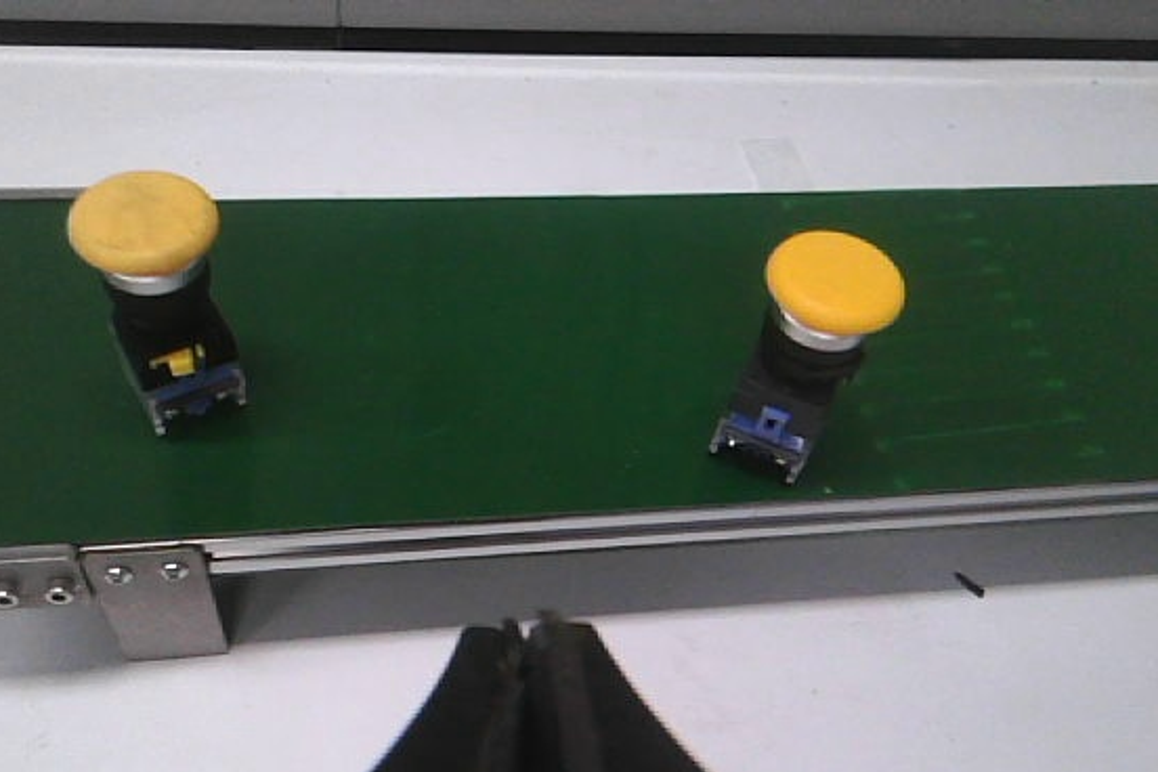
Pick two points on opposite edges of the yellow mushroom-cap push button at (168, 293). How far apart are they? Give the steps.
Actual span ≈ 7.5 cm
Opposite edges: (124, 172), (210, 406)
Apparent span = √((210 − 124)² + (406 − 172)²) = 249 px
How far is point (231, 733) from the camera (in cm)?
34.0
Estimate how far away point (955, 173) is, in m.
0.550
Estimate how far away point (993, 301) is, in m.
0.392
